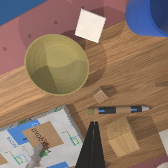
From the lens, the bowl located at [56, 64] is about 26.1 cm away.
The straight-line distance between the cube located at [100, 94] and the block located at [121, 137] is 9.7 cm.
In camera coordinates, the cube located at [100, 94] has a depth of 25.7 cm.
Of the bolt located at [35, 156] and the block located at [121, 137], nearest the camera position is the block.
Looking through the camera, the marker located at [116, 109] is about 27.8 cm away.
